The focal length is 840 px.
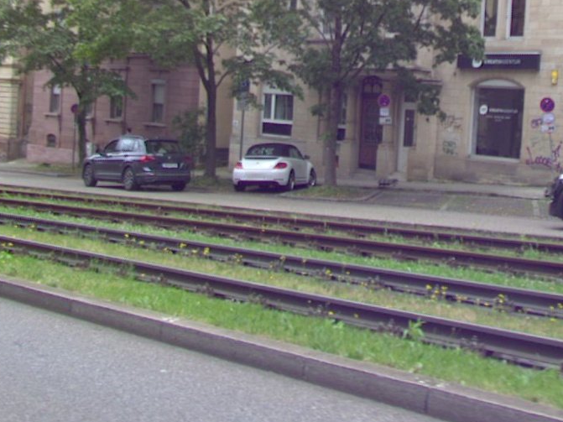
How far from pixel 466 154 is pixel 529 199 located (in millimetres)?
5510

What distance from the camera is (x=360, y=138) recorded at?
30312 mm

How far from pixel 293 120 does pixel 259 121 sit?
6.06 feet

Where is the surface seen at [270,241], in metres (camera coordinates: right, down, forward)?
(-0.12, 0.38, 11.47)

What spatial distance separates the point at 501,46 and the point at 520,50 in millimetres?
791

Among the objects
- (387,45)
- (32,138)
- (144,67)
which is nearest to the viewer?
(387,45)

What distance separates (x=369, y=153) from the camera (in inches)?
1190

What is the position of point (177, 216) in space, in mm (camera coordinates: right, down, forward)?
(-1640, 75, 13755)

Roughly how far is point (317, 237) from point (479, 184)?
15.6 meters

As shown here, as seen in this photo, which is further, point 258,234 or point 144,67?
point 144,67

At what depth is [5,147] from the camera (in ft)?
166

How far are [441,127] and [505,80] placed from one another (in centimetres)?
278

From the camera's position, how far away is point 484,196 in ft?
75.8

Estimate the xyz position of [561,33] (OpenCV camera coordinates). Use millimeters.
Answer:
(8414, -5123, 24040)

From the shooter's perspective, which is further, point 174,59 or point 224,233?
point 174,59

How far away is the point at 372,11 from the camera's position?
68.6ft

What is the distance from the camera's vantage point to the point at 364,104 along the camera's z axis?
3022cm

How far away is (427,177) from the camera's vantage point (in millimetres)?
27696

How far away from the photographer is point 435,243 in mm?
10916

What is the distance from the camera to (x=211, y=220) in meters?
13.1

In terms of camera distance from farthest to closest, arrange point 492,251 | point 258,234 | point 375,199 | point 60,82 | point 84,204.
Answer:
point 60,82 > point 375,199 > point 84,204 > point 258,234 > point 492,251

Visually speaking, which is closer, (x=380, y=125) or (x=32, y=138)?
(x=380, y=125)

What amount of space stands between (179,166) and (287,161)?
3.24 metres
